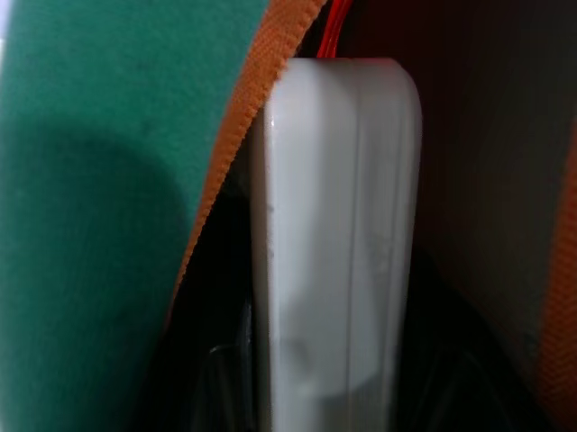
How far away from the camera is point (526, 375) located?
6.0cm

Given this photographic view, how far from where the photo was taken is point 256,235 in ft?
0.201

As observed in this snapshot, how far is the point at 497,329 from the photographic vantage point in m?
0.065

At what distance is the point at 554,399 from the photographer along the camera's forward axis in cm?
5.7

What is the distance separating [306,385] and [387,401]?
0.051ft

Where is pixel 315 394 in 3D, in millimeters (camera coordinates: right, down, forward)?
(5, 32, 65)

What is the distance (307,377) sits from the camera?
6.4 cm

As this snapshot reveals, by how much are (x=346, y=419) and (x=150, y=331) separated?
0.040 m

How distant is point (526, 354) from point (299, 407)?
41 millimetres

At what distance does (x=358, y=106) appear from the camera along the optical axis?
5.6cm

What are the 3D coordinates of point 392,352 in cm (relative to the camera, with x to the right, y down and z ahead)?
(1.9, 2.4, 6.3)

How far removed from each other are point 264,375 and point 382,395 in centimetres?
2.2

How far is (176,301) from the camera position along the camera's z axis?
0.201 feet

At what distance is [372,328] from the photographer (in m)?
0.062

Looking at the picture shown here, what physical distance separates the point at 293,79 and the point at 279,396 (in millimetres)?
55

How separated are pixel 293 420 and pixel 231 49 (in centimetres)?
6.6

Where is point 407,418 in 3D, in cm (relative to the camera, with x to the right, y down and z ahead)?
(2.1, 3.6, 6.3)

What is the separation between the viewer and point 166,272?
0.197 feet
